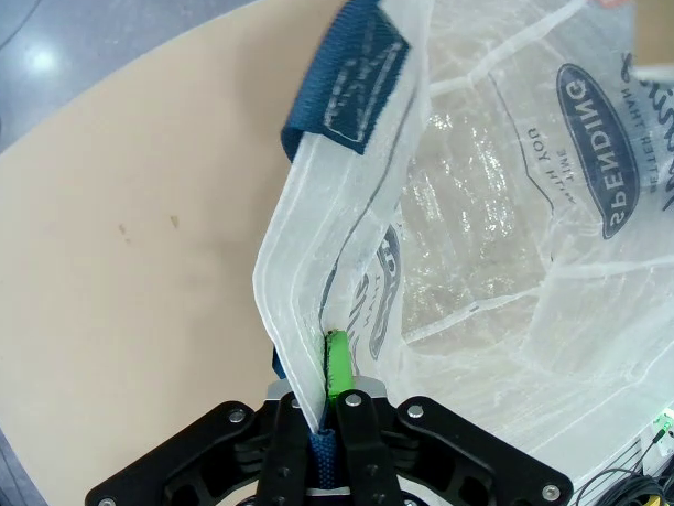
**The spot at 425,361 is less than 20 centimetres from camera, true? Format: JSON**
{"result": false}

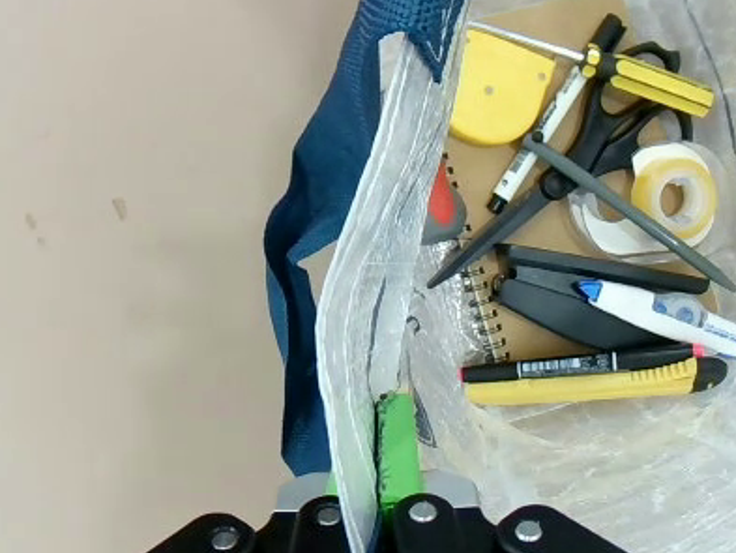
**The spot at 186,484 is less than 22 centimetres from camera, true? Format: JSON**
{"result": false}

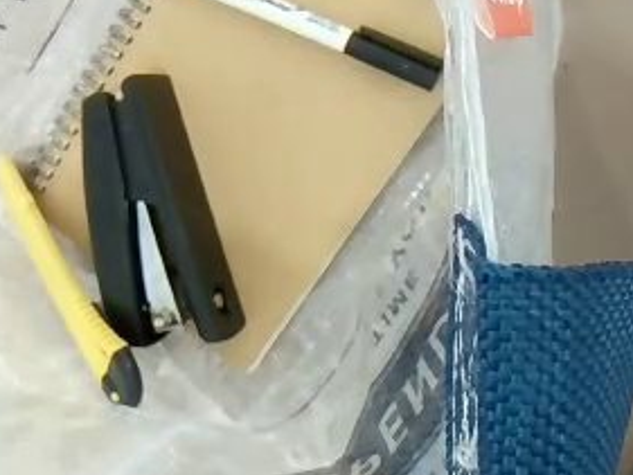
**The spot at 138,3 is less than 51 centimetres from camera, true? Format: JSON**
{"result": true}

